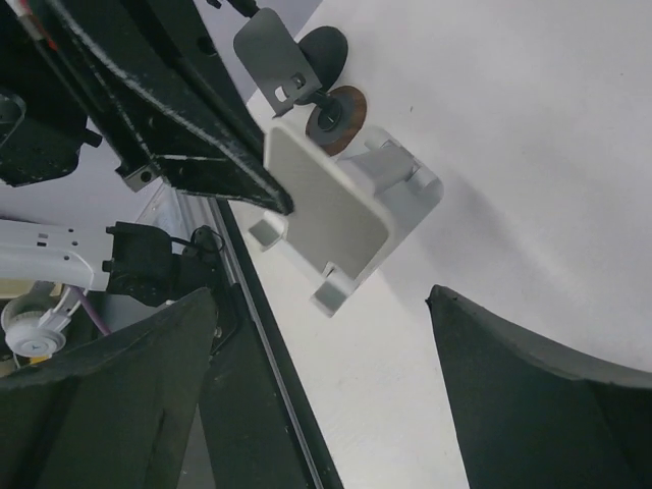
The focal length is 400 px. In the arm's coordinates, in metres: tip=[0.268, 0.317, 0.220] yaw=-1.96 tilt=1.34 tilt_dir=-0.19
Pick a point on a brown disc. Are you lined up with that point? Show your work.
Brown disc: pixel (351, 97)
Going straight down, the gripper lands at: (502, 353)
Gap right in the picture ≈ -0.120 m
Gap up in the picture ≈ 0.305 m
Picture right, in the arm's axes = (cos(yaw), sin(yaw)) = (cos(-1.96), sin(-1.96)) = (-0.379, -0.925)
Picture up, in the arm's axes = (-sin(yaw), cos(yaw)) = (0.925, -0.379)
Move = gap right * picture right + gap up * picture up = -0.120 * (-0.379, -0.925) + 0.305 * (0.925, -0.379) = (0.328, -0.005) m
Goal = tip + move = (0.268, 0.317) + (0.328, -0.005) = (0.596, 0.312) m
Distance to move = sqrt(0.328^2 + (-0.005)^2) = 0.328 m
Lined up (within 0.02 m)? 0.328 >= 0.02, so no
